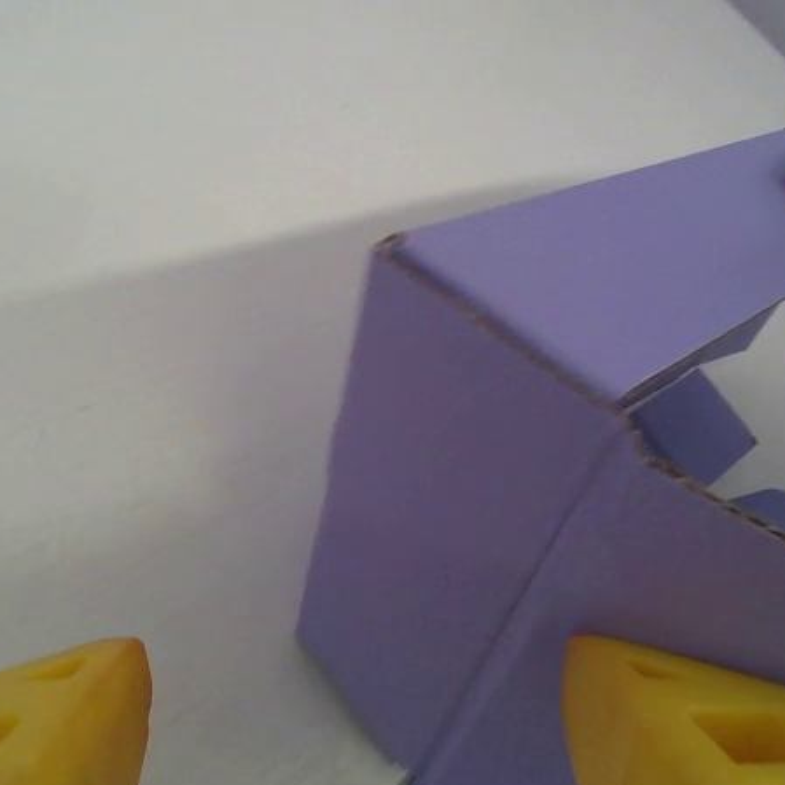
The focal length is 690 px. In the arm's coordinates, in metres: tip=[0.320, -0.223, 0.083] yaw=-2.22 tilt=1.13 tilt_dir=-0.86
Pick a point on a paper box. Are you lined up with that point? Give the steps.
Paper box: pixel (476, 506)
Spot straight below the gripper: (213, 754)
Error right in the image ≈ 0.012 m
Error up in the image ≈ 0.020 m
Image right, in the arm's axes = (cos(yaw), sin(yaw)) = (cos(-2.22), sin(-2.22)) = (-0.605, -0.797)
Image up, in the arm's axes = (-sin(yaw), cos(yaw)) = (0.797, -0.605)
Move = error right · image right + error up · image up = 0.012 · (-0.605, -0.797) + 0.020 · (0.797, -0.605) = (0.009, -0.022) m
New position = tip + move = (0.320, -0.223) + (0.009, -0.022) = (0.329, -0.245) m
Distance to move = √(0.009² + (-0.022)²) = 0.024 m
Lined up (within 0.02 m)? 0.024 ≥ 0.02, so no
